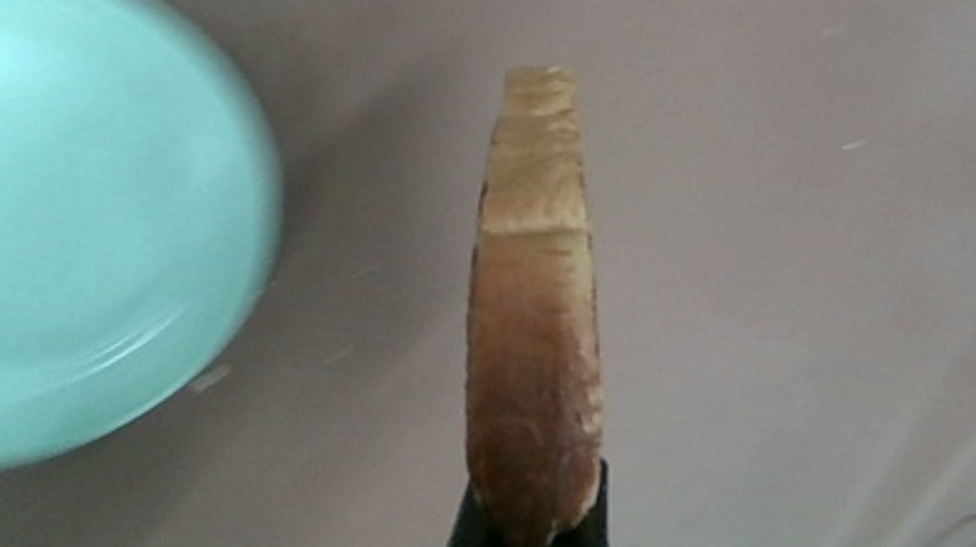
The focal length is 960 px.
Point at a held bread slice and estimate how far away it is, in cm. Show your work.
Location: (533, 337)
Opposite edges: (469, 313), (595, 313)
Size in the image = 595 − 469 = 126 px
Physical size ≈ 1.8 cm
Distance = focal length × physical size ÷ size in the image = 960 × 1.8 ÷ 126 = 13.7 cm
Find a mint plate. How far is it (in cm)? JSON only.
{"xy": [8, 214], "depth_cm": 38.3}
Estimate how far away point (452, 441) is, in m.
0.511
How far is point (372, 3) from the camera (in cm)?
43.4
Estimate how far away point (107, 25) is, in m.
0.378
